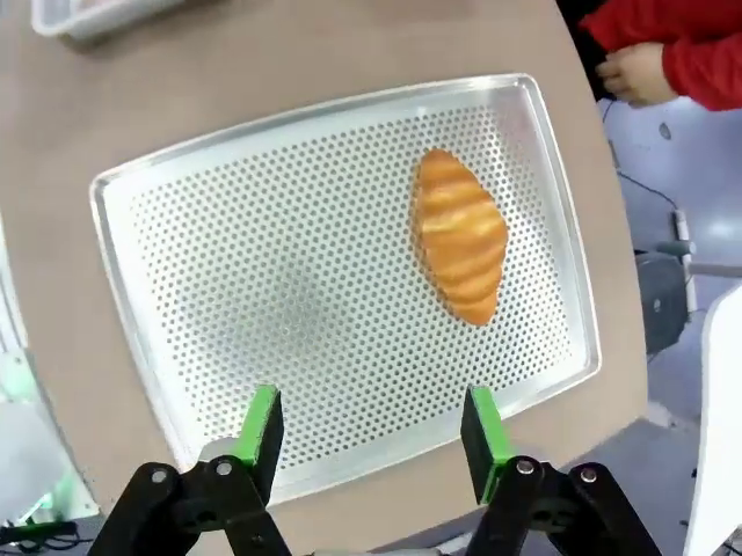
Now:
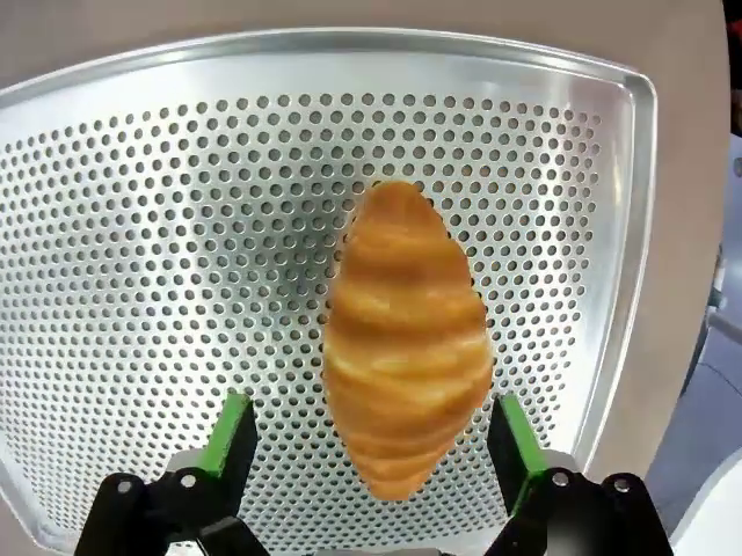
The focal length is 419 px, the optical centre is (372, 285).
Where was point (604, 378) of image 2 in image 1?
[571, 235]
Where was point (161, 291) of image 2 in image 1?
[327, 233]
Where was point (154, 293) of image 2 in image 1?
[323, 236]
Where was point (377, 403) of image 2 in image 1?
[460, 238]
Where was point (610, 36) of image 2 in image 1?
[503, 62]
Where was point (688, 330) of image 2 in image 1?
[613, 202]
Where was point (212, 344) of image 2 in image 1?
[360, 258]
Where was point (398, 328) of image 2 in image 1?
[457, 201]
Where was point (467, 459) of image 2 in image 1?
[516, 306]
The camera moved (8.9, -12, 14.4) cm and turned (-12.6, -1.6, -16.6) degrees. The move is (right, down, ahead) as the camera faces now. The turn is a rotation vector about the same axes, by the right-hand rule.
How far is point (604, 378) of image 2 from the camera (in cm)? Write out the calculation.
In image 1: (571, 235)
Lens distortion: too large to triangulate
Depth ≈ 20.6 cm
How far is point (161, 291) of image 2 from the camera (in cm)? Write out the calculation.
In image 1: (327, 233)
Lens distortion: too large to triangulate
Depth ≈ 16.6 cm
